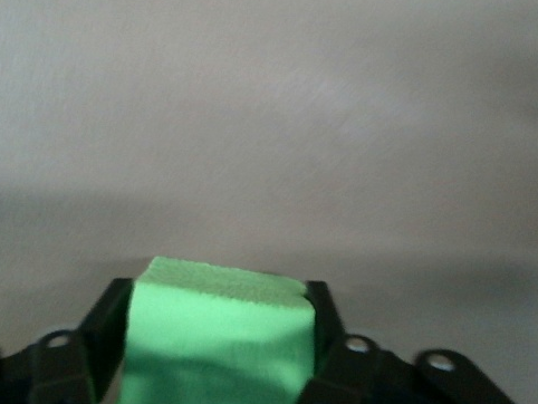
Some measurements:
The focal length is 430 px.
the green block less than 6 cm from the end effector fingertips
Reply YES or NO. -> YES
